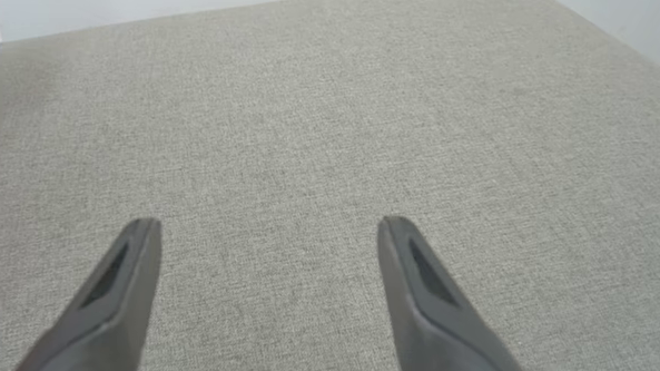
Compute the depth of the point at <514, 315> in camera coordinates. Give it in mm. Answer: In camera coordinates, the point at <514, 315> has a depth of 231 mm.
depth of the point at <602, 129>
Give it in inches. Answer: The camera sees the point at <602, 129> at a depth of 12.7 in.
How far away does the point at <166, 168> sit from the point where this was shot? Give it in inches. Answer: The camera sees the point at <166, 168> at a depth of 11.1 in.
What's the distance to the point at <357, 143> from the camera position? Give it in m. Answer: Measured from the camera, the point at <357, 143> is 0.300 m away.
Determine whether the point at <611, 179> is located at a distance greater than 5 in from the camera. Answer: Yes.
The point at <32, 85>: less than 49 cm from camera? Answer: Yes.
